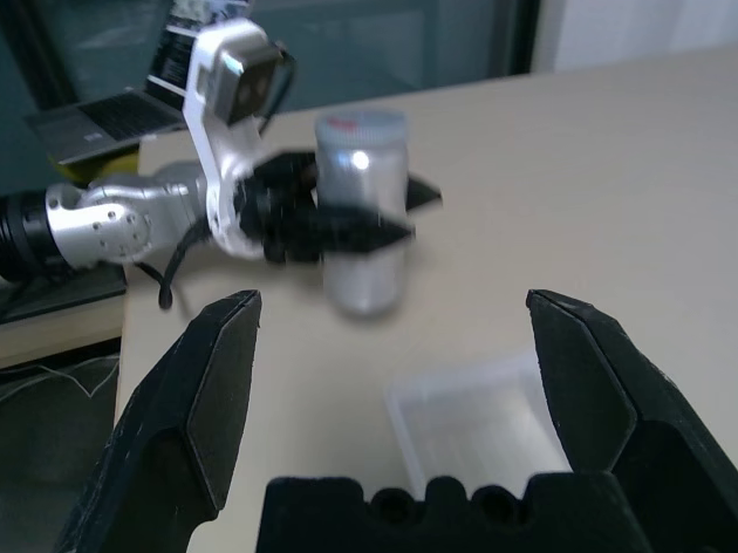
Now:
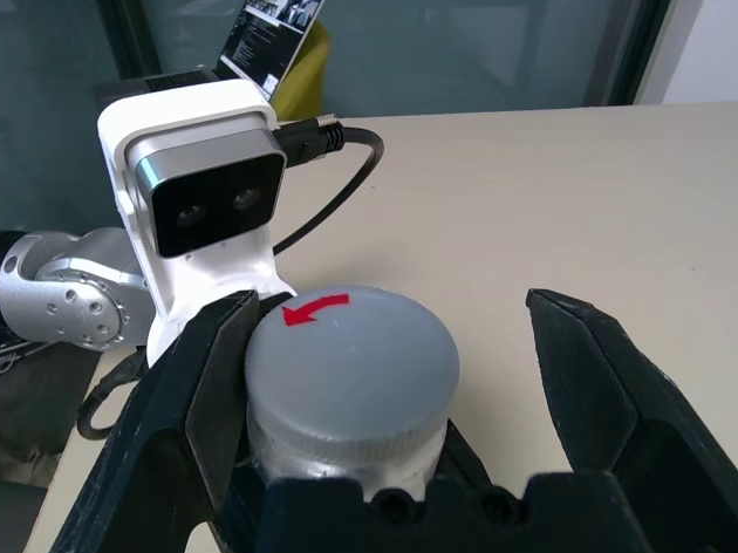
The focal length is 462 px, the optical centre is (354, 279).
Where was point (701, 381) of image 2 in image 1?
[600, 249]
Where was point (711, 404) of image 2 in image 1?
[610, 261]
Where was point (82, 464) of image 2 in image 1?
[128, 384]
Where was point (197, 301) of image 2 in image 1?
[230, 191]
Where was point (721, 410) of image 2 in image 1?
[616, 264]
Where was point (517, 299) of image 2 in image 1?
[455, 222]
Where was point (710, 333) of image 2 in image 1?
[602, 219]
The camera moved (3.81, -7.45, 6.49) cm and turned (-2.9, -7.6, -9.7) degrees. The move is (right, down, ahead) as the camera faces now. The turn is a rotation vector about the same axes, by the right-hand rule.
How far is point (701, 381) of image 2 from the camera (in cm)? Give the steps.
Same point in image 1: (600, 249)
Lens distortion: small
With the camera's turn undone = (600, 249) rotated by (2.9, 7.6, 9.7) degrees = (689, 273)
Disparity in y = 273 − 381 = -108 px
Pixels from centre = 273 − 279 = -6 px
Depth = (focal length × move down − pixels from centre × move ahead) / disparity = (462 × (-7.45) − (-6) × 6.49) / (-108) = (-3441.9 − (-38.94)) / (-108) = -3402.96 / (-108) = 31.5 cm
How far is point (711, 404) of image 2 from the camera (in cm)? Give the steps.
Same point in image 1: (610, 261)
Lens distortion: too large to triangulate
Depth by eye ≈ 29.7 cm
